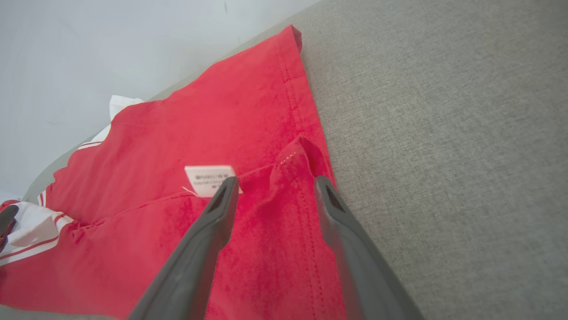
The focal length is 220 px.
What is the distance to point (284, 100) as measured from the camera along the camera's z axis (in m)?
0.16

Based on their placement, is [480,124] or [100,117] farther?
[100,117]

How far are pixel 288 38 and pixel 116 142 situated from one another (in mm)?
225

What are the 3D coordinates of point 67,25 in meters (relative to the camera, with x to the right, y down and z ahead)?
(-0.363, -0.253, 0.339)

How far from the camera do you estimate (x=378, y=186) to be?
0.12 m

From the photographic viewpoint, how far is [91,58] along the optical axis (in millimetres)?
391

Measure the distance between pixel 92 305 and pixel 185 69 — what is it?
0.41 m

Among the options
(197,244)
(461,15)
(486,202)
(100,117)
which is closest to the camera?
(197,244)

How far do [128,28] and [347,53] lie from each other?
0.40 meters

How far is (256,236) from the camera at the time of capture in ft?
0.42

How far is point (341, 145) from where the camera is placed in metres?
0.13

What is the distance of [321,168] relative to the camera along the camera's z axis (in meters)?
0.13

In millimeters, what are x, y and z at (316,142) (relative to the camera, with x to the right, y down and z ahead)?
(20, -22, 136)

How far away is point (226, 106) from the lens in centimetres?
18.7

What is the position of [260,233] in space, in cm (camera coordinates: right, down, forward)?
(-1.4, 3.3, 12.7)

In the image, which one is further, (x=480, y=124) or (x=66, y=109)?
(x=66, y=109)

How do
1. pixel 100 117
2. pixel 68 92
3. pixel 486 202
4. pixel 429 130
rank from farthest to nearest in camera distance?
pixel 100 117
pixel 68 92
pixel 429 130
pixel 486 202

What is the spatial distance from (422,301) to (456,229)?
35 millimetres

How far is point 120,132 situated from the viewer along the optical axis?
0.834ft

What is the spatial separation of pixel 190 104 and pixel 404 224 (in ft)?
0.68

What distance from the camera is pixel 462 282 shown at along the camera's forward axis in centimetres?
8.8

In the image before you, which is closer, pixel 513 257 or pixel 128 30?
pixel 513 257

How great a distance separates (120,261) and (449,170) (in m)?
0.22
